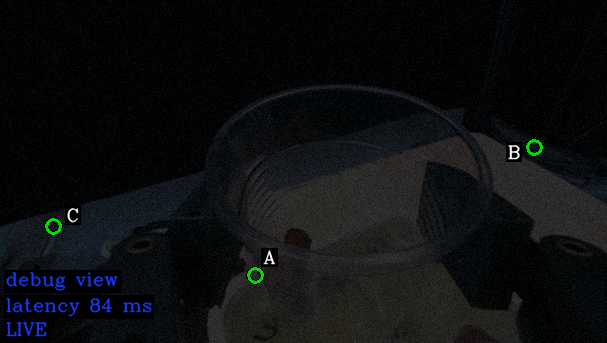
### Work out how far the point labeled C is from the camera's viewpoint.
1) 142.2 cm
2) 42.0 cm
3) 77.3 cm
1

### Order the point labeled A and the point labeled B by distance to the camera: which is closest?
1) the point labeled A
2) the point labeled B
1

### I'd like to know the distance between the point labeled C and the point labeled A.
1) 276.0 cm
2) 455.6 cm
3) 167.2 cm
3

